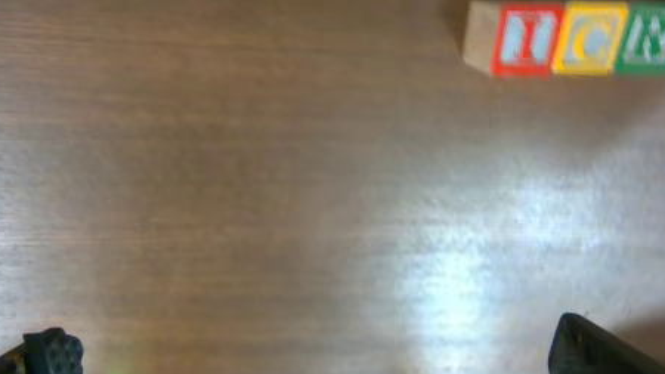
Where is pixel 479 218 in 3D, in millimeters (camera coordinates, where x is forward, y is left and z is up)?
(291, -86, -18)

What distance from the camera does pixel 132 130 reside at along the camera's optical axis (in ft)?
0.76

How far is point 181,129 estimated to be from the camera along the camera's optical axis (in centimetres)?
23.7

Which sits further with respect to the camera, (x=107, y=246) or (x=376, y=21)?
(x=107, y=246)

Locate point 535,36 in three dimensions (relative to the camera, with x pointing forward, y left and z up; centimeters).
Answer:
(21.8, -9.0, 6.7)

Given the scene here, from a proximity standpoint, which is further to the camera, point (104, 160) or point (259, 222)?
point (259, 222)

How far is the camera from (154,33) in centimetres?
21.5

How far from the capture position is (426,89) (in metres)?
0.25

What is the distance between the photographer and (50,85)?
0.710 ft

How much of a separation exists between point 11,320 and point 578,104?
1.129 feet

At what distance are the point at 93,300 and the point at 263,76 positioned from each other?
16.5cm

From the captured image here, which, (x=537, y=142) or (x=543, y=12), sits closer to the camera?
(x=543, y=12)

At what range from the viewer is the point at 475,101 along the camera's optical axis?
0.26 metres

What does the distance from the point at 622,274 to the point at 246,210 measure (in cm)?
25.4

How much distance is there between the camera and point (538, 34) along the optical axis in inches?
8.56

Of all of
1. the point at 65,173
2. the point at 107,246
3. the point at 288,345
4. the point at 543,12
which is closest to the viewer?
the point at 543,12

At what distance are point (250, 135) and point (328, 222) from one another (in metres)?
0.07

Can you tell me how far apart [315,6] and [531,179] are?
159mm

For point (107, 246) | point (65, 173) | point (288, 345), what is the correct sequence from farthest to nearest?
point (288, 345) > point (107, 246) > point (65, 173)

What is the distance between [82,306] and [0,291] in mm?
44

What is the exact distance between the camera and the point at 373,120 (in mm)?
252

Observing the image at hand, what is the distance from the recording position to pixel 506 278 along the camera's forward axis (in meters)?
0.32

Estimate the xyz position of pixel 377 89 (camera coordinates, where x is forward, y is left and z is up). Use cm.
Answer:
(24.5, -2.2, 5.0)
